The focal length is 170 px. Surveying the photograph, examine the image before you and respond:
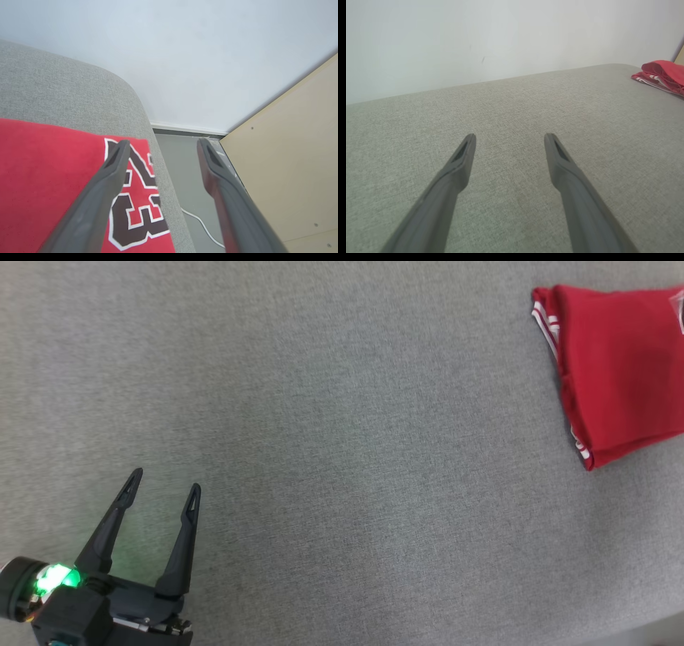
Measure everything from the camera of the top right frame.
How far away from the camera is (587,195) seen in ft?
0.226

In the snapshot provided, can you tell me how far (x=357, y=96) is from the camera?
0.362 m

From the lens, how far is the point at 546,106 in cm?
25.1

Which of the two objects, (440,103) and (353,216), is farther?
(440,103)

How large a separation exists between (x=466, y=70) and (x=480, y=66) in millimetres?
42

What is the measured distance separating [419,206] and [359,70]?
1.420ft

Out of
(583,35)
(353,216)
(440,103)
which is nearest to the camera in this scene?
(353,216)

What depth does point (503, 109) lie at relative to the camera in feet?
0.765

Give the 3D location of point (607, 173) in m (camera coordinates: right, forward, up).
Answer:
(0.086, 0.160, -0.044)

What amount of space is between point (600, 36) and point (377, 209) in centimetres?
80.1

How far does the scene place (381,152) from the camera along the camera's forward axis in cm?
15.0

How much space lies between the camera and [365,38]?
1.062 ft

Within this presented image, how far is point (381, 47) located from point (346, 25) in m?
0.065

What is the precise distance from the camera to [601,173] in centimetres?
15.9

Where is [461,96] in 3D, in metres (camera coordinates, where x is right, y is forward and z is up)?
(-0.080, 0.257, 0.044)

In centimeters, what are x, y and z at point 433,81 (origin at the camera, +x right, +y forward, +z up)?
(-21.3, 44.0, 11.7)

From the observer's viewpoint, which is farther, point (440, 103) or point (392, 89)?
point (392, 89)

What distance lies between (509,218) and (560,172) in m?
0.059

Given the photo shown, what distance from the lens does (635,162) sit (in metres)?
0.175

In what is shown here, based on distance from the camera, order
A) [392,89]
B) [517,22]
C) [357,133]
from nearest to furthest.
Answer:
1. [357,133]
2. [392,89]
3. [517,22]

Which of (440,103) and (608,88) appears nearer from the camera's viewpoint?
(440,103)

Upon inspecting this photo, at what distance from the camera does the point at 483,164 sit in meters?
0.151

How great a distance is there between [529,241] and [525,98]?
0.199m
